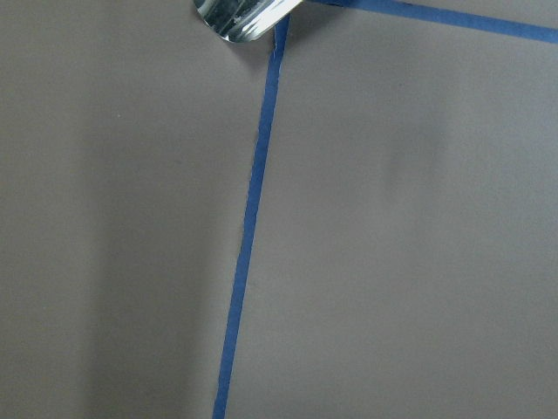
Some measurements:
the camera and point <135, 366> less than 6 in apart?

no

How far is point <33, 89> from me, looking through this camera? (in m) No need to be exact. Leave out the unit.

0.31

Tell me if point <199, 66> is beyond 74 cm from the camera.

no

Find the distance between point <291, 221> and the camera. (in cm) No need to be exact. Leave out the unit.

32

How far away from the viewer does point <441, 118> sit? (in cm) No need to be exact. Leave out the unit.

31

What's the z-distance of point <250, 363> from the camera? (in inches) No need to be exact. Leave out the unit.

13

